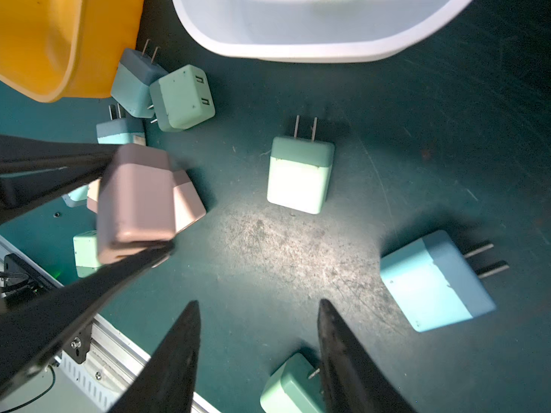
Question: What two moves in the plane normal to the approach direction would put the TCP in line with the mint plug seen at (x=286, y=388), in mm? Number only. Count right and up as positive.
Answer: (+21, -135)

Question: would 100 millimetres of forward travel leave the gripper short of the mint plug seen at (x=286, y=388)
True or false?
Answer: false

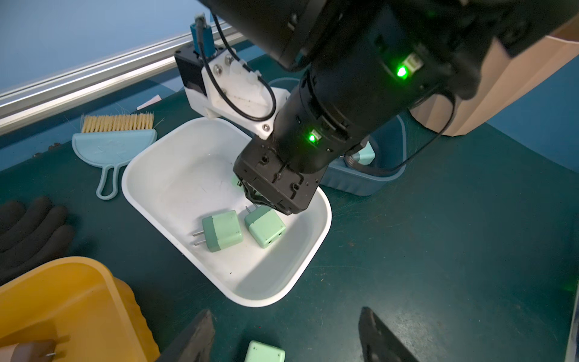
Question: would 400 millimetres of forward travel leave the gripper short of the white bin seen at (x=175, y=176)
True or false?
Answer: false

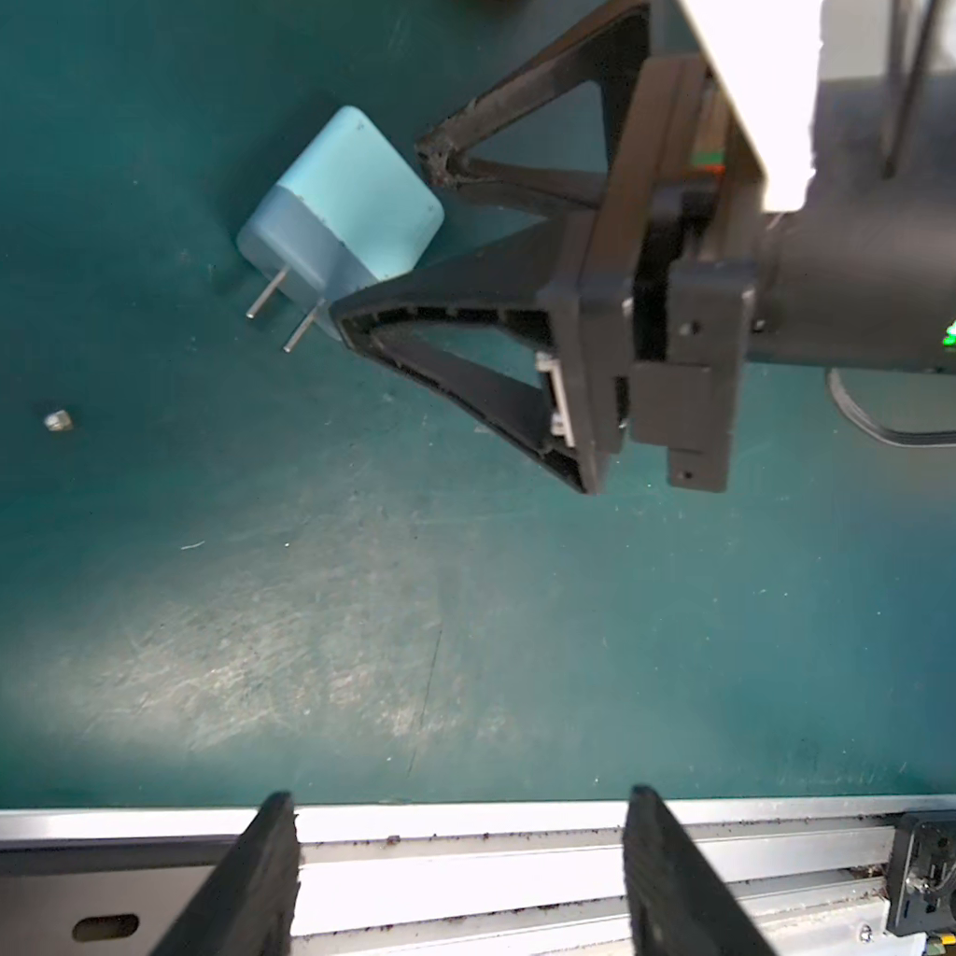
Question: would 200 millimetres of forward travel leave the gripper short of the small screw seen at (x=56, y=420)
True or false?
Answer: false

